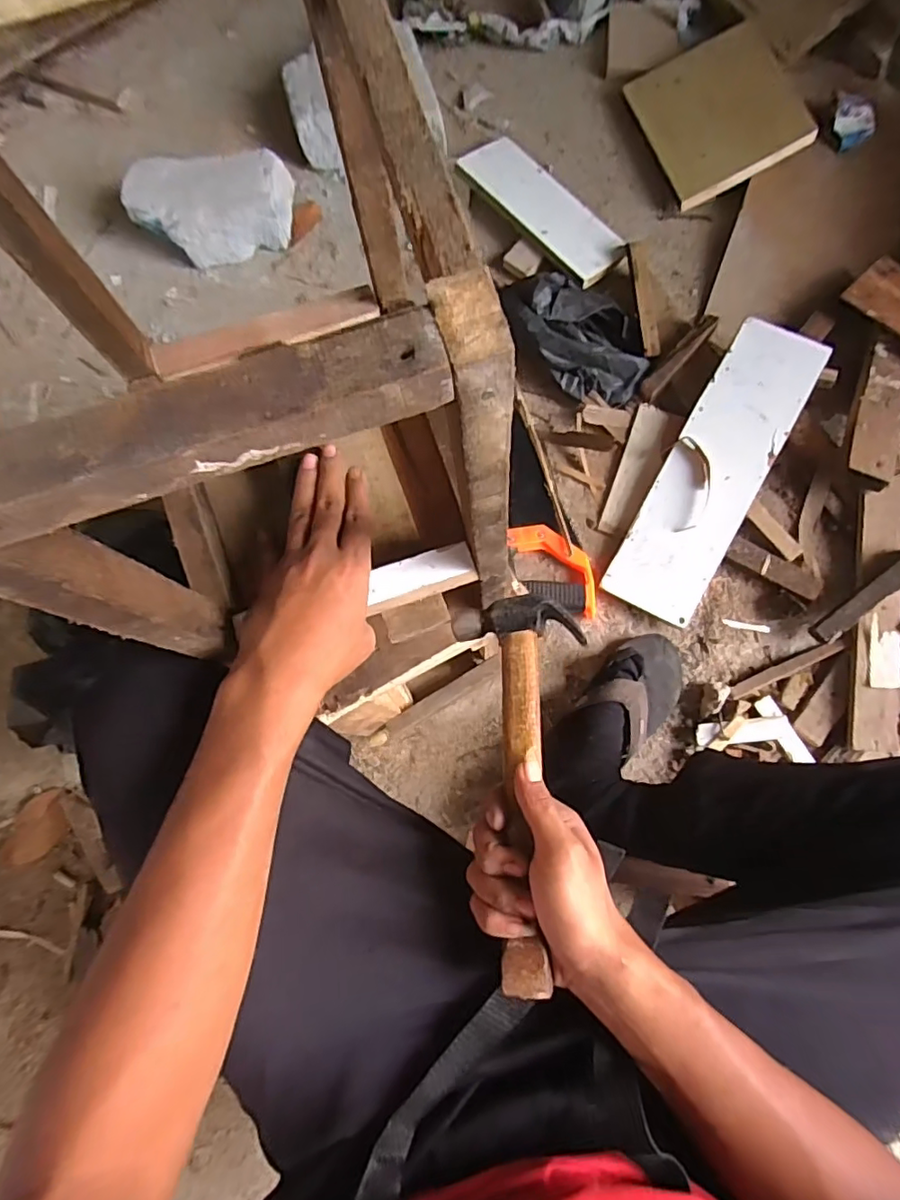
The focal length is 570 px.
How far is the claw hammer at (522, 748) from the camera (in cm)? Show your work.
Opposite edges: (499, 600), (550, 995)
Real size across the line of sight ≈ 25.9 cm
Size in pixels = sqrt((550 - 499)^2 + (995 - 600)^2) = 398 px
Distance from the camera = focal length * real size / size in pixels = 570 * 25.9 / 398 = 37.1 cm
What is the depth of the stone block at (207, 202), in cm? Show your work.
Opposite edges: (121, 202), (294, 202)
Real size across the line of sight ≈ 24.0 cm
Size in pixels = 294 - 121 = 173 px
Distance from the camera = focal length * real size / size in pixels = 570 * 24.0 / 173 = 79.1 cm
